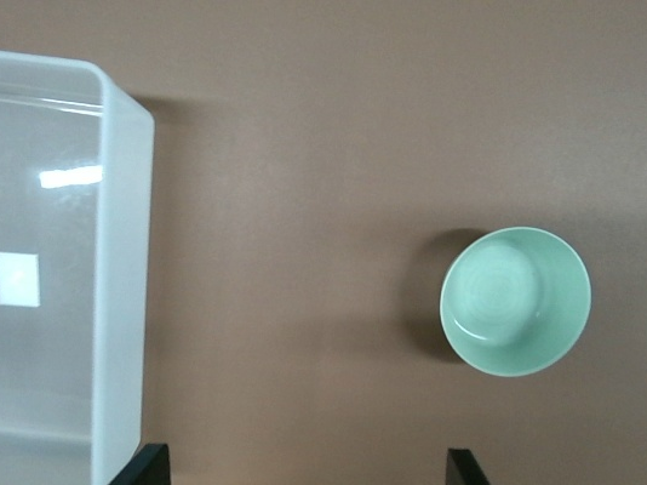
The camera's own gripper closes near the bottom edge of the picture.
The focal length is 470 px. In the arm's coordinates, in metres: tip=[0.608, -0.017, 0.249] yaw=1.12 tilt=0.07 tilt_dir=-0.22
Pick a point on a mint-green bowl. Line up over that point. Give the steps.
Mint-green bowl: at (516, 290)
Going straight down, the gripper lands at: (321, 322)
Gap right in the image: about 0.170 m
Gap up in the image: about 0.026 m
Image right, in the arm's axes = (cos(yaw), sin(yaw)) = (cos(1.12), sin(1.12)) = (0.436, 0.900)
Image up, in the arm's axes = (-sin(yaw), cos(yaw)) = (-0.900, 0.436)
Move = gap right * image right + gap up * image up = 0.170 * (0.436, 0.900) + 0.026 * (-0.900, 0.436) = (0.051, 0.164) m
Goal = tip + move = (0.608, -0.017) + (0.051, 0.164) = (0.659, 0.147) m
Length of the move = sqrt(0.051^2 + 0.164^2) = 0.172 m
Lined up before moving (within 0.02 m)? 0.172 >= 0.02, so no
